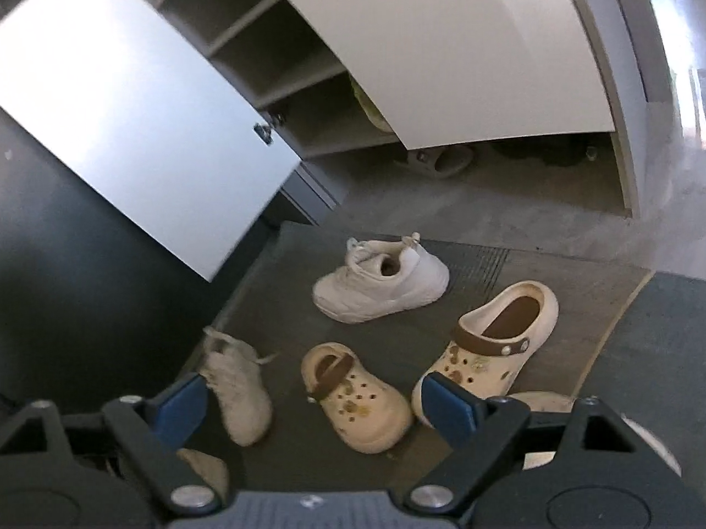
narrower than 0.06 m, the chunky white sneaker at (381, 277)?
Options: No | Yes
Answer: No
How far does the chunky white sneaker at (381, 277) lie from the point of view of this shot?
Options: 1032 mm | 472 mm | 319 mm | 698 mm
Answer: 698 mm
